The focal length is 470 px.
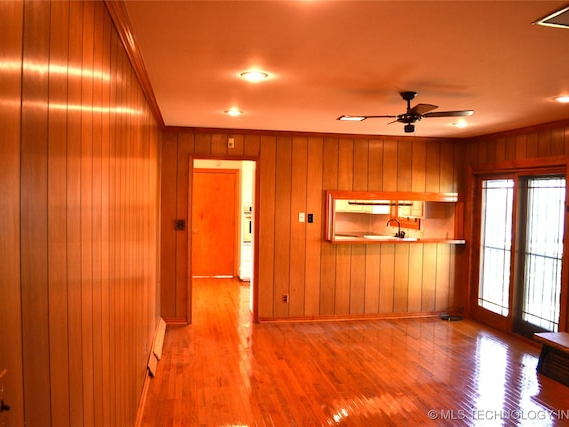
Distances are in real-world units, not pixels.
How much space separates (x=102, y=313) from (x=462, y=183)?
5.40m

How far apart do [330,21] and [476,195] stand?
460cm

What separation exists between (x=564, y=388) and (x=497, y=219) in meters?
2.34

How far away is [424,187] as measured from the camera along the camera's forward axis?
20.1 ft

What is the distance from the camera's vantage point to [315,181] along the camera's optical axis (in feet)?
19.1

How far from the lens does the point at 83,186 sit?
1.53 meters

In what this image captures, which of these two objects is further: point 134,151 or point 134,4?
point 134,151

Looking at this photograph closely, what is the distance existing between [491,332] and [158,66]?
15.6 feet

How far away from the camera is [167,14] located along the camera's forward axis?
2.12 m

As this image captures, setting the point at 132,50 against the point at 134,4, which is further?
the point at 132,50

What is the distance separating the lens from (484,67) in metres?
2.85

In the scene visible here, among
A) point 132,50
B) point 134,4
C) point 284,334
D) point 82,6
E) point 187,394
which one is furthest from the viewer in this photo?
point 284,334

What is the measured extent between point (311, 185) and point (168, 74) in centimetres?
294

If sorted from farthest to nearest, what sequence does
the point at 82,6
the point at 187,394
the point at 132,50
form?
the point at 187,394 → the point at 132,50 → the point at 82,6

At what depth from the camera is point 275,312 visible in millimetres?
5783

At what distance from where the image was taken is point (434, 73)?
2995 millimetres

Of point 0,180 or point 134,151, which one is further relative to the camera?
point 134,151

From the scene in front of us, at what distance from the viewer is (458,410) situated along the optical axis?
3.42m

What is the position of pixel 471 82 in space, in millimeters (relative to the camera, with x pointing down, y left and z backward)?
(-903, -1290, -3211)

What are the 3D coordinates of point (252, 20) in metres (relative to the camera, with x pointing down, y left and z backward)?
(-0.89, 0.15, -2.17)

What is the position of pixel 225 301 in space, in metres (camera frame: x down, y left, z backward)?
(1.27, 0.85, -6.78)

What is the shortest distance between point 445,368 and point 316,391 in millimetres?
1335

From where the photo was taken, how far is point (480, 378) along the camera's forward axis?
13.3ft
